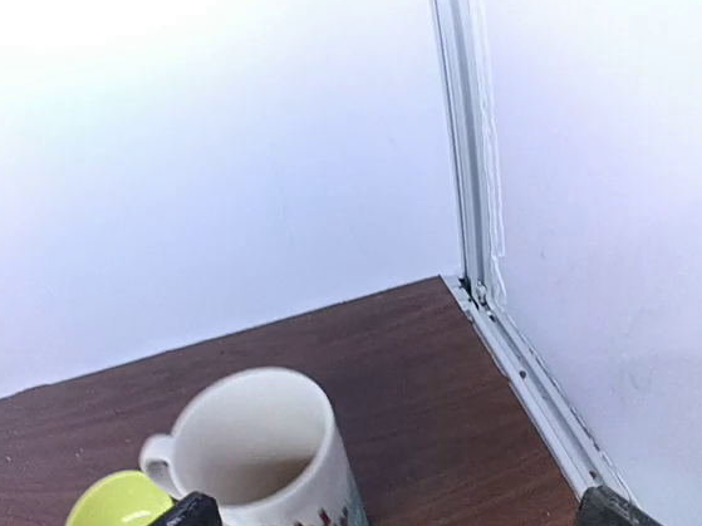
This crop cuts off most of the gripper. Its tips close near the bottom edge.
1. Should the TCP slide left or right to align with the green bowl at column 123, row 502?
It's left for the green bowl at column 123, row 502.
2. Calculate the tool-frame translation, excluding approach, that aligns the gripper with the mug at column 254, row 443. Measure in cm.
Move 8.6 cm left and 9.3 cm down.
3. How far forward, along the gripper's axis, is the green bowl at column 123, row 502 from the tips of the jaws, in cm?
12.5 cm along the approach axis.
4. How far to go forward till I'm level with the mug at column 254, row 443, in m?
The mug at column 254, row 443 is 0.121 m ahead.
